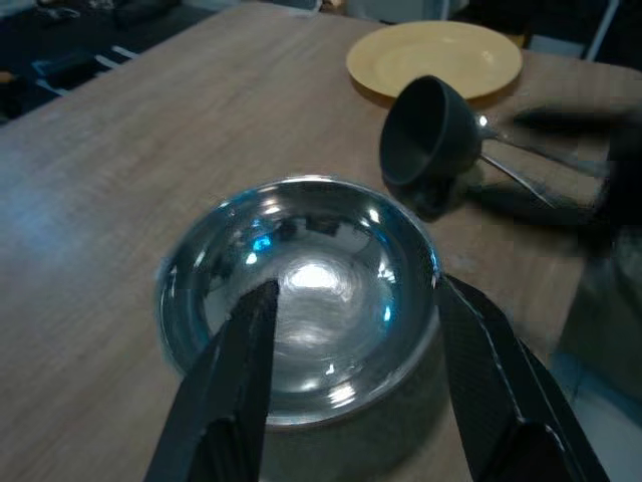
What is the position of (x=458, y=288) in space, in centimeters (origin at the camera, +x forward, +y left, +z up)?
(9.6, -3.2, -1.1)

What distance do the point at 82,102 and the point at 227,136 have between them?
0.715ft

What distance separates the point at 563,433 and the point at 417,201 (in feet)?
0.962

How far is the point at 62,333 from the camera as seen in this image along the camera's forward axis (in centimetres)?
29.6

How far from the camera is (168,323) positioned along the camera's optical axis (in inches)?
9.48

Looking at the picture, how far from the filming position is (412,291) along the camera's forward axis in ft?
0.848

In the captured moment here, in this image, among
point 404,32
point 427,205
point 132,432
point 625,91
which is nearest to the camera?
point 132,432

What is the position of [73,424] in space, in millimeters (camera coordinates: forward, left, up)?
(262, 163, -117)

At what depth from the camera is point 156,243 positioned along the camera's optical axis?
1.136 ft

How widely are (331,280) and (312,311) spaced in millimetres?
26

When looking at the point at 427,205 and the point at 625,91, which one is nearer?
the point at 427,205

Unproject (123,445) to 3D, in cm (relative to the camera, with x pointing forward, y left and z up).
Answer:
(25.0, 12.5, -12.5)

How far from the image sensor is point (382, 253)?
11.15 inches

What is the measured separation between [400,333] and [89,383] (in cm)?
21.3

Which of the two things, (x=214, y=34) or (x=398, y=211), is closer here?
(x=398, y=211)

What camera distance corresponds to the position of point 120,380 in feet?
0.902

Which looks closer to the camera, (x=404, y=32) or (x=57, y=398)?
(x=57, y=398)

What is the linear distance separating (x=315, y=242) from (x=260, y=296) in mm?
206

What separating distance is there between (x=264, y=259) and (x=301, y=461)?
134 mm

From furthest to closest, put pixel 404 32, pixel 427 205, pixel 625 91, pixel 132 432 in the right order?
1. pixel 404 32
2. pixel 625 91
3. pixel 427 205
4. pixel 132 432

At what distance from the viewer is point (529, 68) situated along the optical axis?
497 mm

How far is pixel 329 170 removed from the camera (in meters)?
0.395

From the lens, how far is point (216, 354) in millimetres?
79
